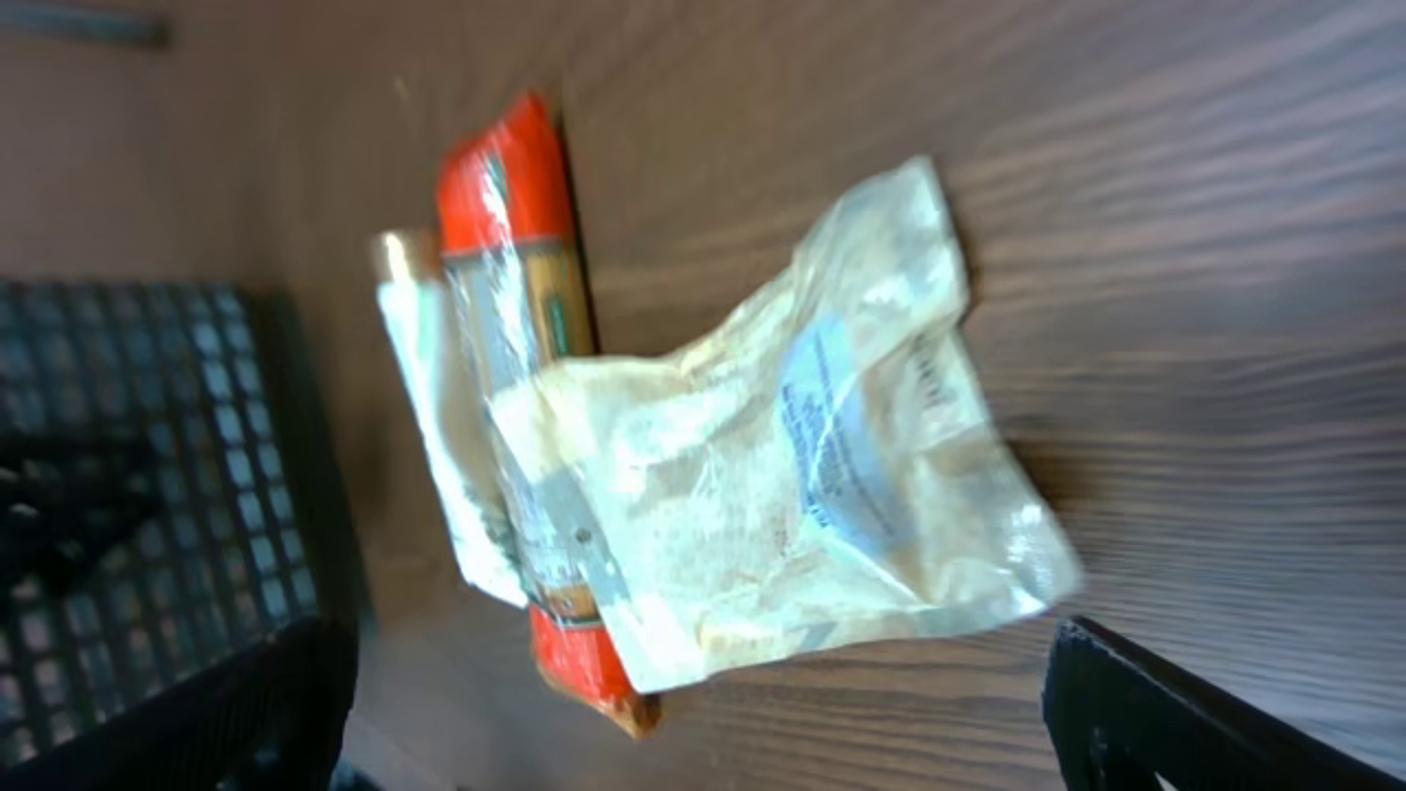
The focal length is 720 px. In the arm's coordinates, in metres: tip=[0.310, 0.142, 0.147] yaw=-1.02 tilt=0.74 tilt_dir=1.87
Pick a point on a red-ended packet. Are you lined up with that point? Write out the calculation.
Red-ended packet: pixel (506, 198)
Spot straight below the gripper: (1055, 411)
Gap right in the image ≈ -0.231 m
Gap up in the image ≈ 0.060 m
Image right, in the arm's axes = (cos(yaw), sin(yaw)) = (cos(-1.02), sin(-1.02)) = (0.523, -0.852)
Image up, in the arm's axes = (-sin(yaw), cos(yaw)) = (0.852, 0.523)
Move = gap right × image right + gap up × image up = -0.231 × (0.523, -0.852) + 0.060 × (0.852, 0.523) = (-0.070, 0.228) m
New position = tip + move = (0.310, 0.142) + (-0.070, 0.228) = (0.240, 0.370) m
Length of the move = √((-0.070)² + 0.228²) = 0.239 m
Lined up (within 0.02 m)? 0.239 ≥ 0.02, so no
